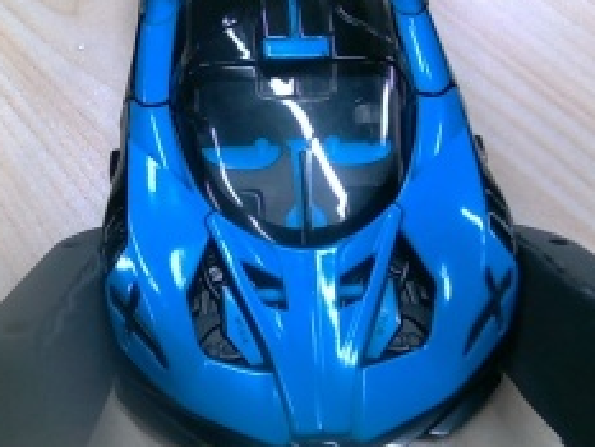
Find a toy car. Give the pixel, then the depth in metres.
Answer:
(310, 192), 0.077 metres

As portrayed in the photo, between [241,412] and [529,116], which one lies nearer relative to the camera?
[241,412]

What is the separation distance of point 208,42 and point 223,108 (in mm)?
12

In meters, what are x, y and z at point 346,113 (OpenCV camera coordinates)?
(0.007, -0.016, 0.080)

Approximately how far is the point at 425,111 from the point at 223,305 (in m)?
0.042

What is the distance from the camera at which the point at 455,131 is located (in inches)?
3.38

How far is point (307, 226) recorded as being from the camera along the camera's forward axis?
76 mm

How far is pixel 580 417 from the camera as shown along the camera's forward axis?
7.3cm

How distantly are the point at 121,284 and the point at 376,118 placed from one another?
0.043 meters

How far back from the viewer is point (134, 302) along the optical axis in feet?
0.243

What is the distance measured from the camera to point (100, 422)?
9.3 centimetres

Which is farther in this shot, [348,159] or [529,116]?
[529,116]

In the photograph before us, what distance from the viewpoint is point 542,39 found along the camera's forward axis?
152mm

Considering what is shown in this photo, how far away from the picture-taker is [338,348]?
7.3 cm

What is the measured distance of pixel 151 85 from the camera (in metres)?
0.086

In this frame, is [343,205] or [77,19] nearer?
[343,205]

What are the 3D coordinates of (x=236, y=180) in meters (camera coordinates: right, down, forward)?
(-0.009, -0.006, 0.077)

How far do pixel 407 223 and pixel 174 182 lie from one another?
33mm
